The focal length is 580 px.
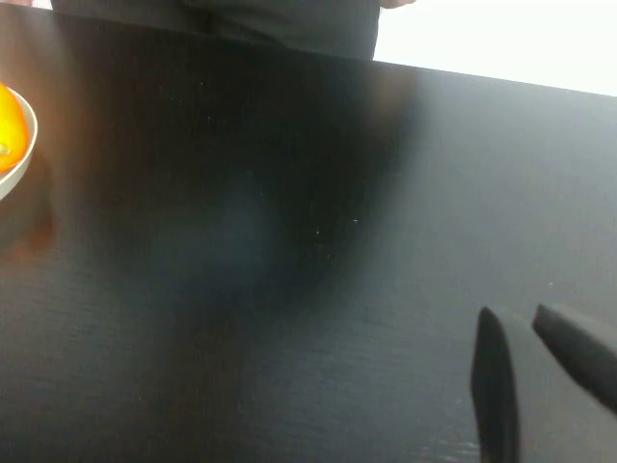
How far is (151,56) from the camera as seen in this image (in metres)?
0.535

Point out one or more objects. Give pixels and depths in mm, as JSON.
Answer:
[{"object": "bowl", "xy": [16, 180], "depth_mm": 374}]

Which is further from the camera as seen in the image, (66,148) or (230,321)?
(66,148)

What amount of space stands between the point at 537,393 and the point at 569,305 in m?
0.320

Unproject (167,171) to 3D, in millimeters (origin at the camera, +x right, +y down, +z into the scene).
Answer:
(-96, -48, 419)

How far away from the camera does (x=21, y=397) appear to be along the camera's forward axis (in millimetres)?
282

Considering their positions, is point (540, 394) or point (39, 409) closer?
point (540, 394)

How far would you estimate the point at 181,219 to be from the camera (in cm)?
38.5

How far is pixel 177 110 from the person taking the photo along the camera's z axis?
0.477 meters

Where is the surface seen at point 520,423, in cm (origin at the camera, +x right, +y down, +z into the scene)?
(2.8, 2.4, 7.5)

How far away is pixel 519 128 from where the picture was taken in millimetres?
520

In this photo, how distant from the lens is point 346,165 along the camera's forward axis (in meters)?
0.451

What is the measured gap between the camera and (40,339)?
307 mm

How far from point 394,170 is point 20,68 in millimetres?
324

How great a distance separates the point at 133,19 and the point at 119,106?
0.188 m

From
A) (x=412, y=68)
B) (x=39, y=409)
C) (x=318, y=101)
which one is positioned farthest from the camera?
(x=412, y=68)

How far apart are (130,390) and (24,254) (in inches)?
4.60

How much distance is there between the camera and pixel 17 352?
299 mm
